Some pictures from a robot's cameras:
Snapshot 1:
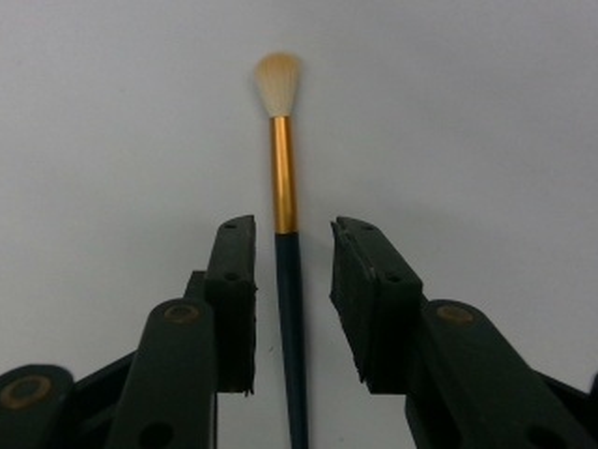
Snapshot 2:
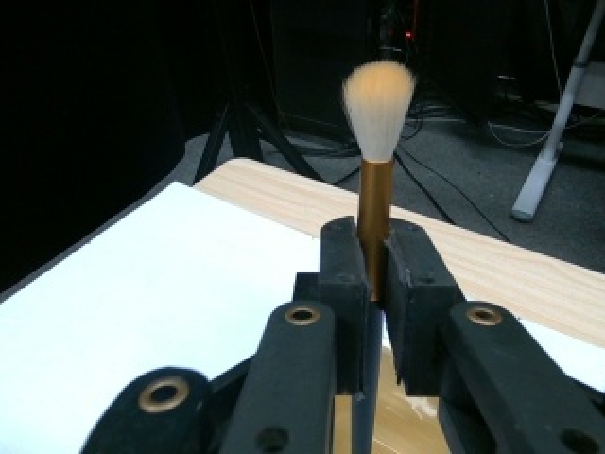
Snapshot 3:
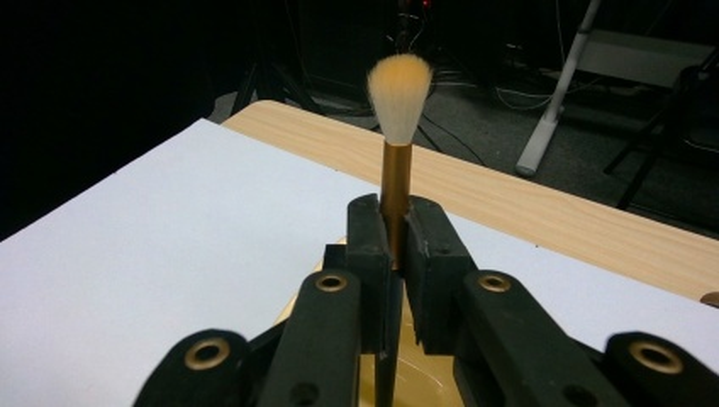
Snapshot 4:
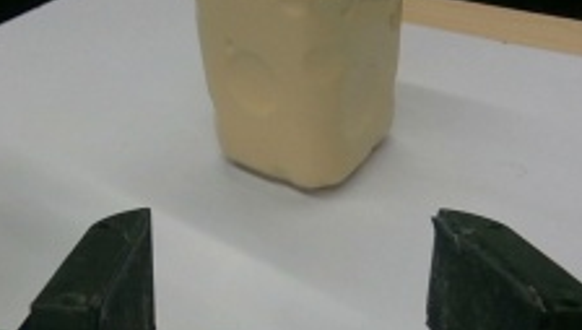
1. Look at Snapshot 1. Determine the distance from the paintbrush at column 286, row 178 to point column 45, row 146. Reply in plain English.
About 0.079 m, straight-line.
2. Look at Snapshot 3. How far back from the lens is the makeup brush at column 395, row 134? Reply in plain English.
About 0.089 m from the camera.
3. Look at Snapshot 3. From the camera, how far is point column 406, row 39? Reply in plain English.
Its depth is about 1.751 m.
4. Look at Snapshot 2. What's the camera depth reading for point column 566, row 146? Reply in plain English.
Roughly 1.577 m from the viewpoint.
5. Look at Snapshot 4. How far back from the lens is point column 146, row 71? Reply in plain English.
Approximately 0.427 m.
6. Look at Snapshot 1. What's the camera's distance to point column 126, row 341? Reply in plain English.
I'd say 0.136 m.
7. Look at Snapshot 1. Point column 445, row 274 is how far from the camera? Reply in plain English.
That's 0.137 m.
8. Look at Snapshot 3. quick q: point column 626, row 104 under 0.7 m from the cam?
no
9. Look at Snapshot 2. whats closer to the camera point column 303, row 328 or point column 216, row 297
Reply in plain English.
The closer one is point column 303, row 328.
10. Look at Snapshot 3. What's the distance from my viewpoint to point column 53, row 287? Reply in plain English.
I'd say 0.289 m.
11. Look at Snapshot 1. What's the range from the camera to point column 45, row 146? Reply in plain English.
Depth: 0.124 m.
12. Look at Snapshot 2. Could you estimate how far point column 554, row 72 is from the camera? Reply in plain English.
I'd estimate 1.535 m.
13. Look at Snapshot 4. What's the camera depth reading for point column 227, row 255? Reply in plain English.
0.269 m from the camera.
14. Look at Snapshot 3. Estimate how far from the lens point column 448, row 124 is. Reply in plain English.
Depth: 1.592 m.
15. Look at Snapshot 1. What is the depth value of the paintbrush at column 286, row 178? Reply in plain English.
Roughly 0.122 m from the viewpoint.
